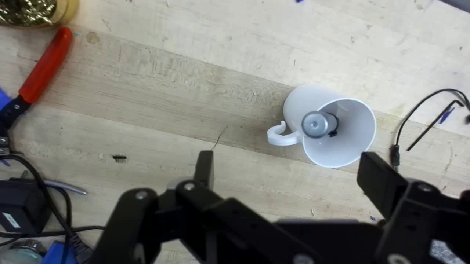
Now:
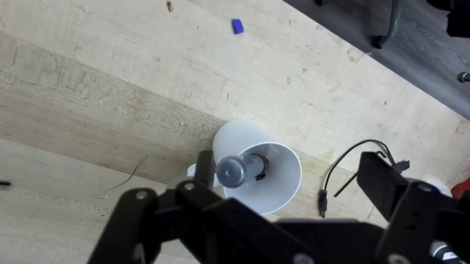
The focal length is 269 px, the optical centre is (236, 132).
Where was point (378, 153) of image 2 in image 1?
[454, 104]
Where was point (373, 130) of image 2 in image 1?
[447, 78]
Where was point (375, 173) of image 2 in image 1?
on the gripper
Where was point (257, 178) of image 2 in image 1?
[330, 135]
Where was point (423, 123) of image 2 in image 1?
out of view
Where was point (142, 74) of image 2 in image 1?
[217, 53]
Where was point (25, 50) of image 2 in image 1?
[126, 47]
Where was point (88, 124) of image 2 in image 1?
[178, 103]
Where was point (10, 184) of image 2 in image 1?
[126, 157]
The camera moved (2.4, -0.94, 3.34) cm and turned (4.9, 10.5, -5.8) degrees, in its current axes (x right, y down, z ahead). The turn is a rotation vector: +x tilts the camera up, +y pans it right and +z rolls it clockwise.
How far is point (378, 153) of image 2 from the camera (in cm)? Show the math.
In image 1: (454, 104)
Lens distortion: small
Corrected for the turn = (454, 104) rotated by (-4.9, -10.5, 5.8) degrees = (382, 146)
Shift in y = 146 − 153 = -7 px, too small to triangulate
Depth by eye ≈ 36.7 cm
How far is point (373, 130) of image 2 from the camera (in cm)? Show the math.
In image 1: (447, 78)
Lens distortion: small
Corrected for the turn = (447, 78) rotated by (-4.9, -10.5, 5.8) degrees = (378, 123)
Shift in y = 123 − 130 = -7 px, too small to triangulate
Depth by eye ≈ 35.2 cm
